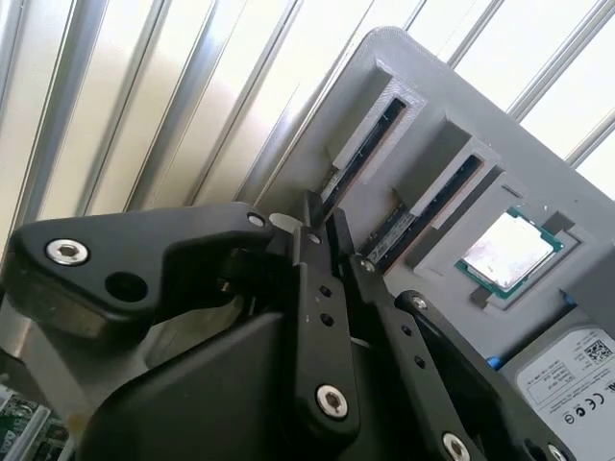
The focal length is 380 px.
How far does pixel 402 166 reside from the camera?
15.7 cm

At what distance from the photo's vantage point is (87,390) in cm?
5.6

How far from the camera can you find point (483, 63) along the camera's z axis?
0.147m

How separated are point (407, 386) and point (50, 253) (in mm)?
68

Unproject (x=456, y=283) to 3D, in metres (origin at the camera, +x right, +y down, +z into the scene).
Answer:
(0.076, 0.027, 0.191)

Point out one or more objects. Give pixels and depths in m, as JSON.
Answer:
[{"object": "processor chip", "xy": [508, 248], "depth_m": 0.172}, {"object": "hard drive", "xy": [577, 369], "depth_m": 0.183}]

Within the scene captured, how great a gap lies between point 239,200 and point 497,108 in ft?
0.371

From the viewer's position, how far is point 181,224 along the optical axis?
0.302 feet

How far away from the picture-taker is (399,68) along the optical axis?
5.48 inches

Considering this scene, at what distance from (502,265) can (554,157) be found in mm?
52

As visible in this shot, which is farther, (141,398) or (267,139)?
(267,139)

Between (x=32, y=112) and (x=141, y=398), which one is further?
(x=32, y=112)

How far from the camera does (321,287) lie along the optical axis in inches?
3.80

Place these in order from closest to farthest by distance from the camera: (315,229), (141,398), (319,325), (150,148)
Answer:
1. (141,398)
2. (319,325)
3. (315,229)
4. (150,148)

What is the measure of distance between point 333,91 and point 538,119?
8.9cm

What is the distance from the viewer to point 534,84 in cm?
15.2

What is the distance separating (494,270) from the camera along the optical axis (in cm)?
17.7

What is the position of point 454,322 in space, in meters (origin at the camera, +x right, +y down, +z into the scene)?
(0.080, 0.050, 0.205)
